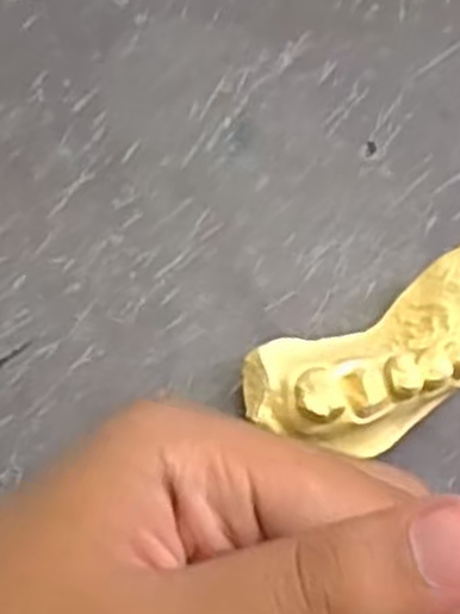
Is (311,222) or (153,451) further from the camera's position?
(311,222)

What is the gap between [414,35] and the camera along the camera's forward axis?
0.260 metres

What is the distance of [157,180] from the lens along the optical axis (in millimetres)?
247

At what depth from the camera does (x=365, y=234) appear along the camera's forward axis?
0.243m

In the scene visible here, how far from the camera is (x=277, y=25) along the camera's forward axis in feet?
0.854

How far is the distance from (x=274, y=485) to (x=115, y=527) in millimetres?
27

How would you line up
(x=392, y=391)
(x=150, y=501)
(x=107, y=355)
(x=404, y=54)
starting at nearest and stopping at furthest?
(x=150, y=501) → (x=392, y=391) → (x=107, y=355) → (x=404, y=54)

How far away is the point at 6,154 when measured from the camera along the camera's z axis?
249 millimetres

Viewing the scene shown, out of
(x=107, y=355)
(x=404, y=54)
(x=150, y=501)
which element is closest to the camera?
(x=150, y=501)

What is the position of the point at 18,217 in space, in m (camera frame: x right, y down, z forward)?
(-0.056, -0.023, 0.245)

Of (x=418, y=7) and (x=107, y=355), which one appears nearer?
(x=107, y=355)

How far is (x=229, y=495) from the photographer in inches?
5.97

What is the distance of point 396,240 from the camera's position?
243mm

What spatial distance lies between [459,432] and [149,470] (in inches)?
4.15

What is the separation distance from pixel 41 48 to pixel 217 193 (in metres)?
0.065

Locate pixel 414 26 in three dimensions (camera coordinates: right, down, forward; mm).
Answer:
(52, -78, 260)

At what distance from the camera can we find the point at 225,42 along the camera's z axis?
0.259 metres

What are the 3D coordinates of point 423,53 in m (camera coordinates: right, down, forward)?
(0.054, -0.070, 0.258)

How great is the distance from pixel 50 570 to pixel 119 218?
0.400ft

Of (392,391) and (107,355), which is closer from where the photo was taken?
(392,391)

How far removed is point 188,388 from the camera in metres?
0.232

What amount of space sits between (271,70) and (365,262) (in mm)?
61

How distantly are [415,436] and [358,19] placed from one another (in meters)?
0.118
